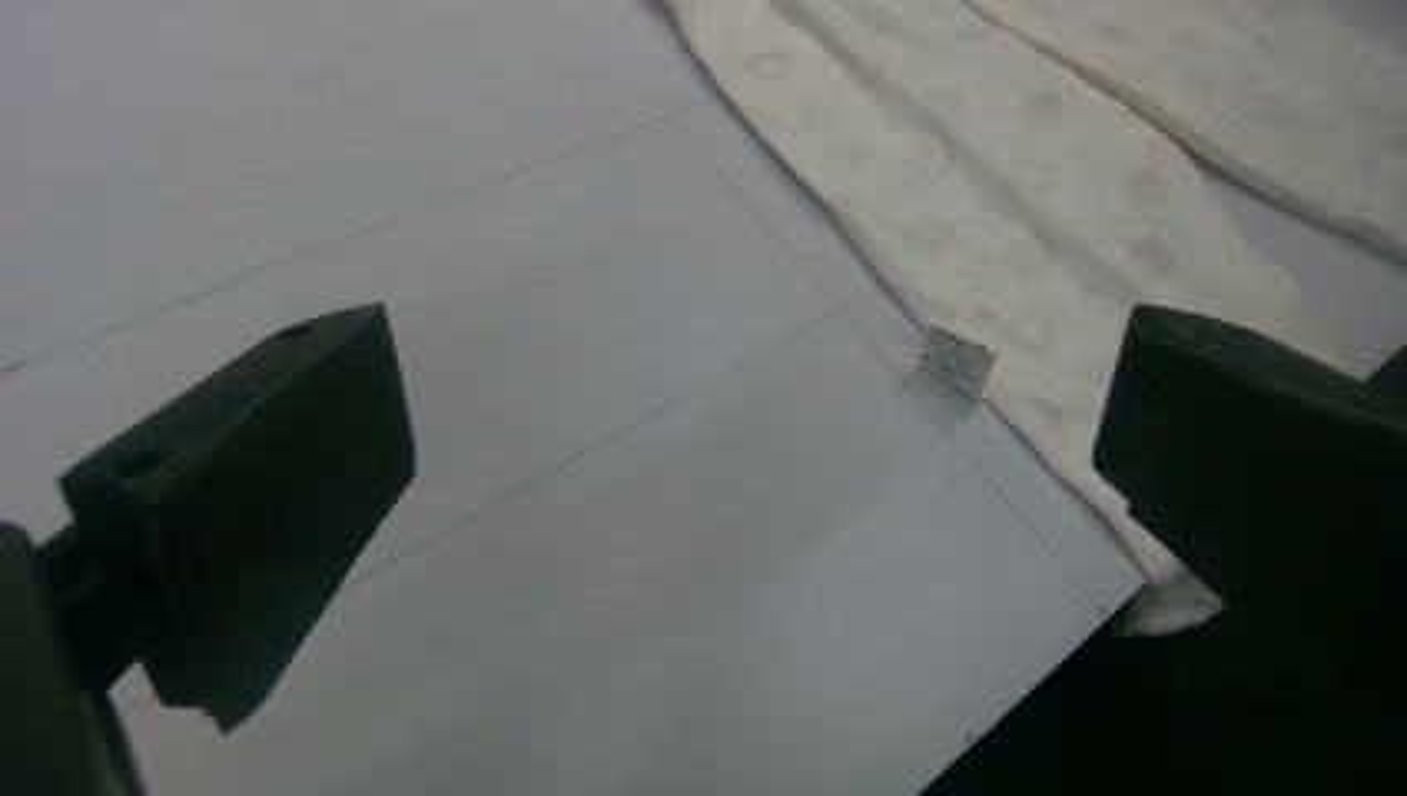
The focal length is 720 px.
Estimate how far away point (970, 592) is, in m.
0.179
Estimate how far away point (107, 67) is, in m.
0.224
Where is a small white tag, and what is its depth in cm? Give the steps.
Position in the image: (960, 363)
Endpoints: (924, 350), (988, 376)
Apparent span = √((988 - 924)² + (376 - 350)²) = 69 px
True span ≈ 1.8 cm
Distance = focal length · true span / apparent span = 720 · 1.8 / 69 = 18.8 cm
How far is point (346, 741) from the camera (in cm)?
14.7
